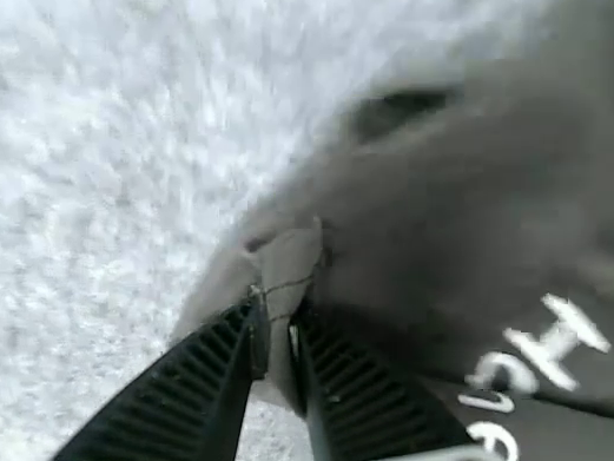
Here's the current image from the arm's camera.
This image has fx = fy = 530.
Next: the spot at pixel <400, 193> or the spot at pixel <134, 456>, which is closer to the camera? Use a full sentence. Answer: When the spot at pixel <400, 193> and the spot at pixel <134, 456> are compared by distance to the camera, the closer is the spot at pixel <134, 456>.
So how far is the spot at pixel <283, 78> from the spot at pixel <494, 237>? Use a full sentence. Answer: Measured point to point, the spot at pixel <283, 78> and the spot at pixel <494, 237> are 6.1 cm apart.
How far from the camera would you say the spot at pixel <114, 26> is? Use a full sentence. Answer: From where the picture was taken, the spot at pixel <114, 26> is about 10.6 cm away.
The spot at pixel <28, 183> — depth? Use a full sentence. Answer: The spot at pixel <28, 183> lies at roughly 12.1 cm from the camera.
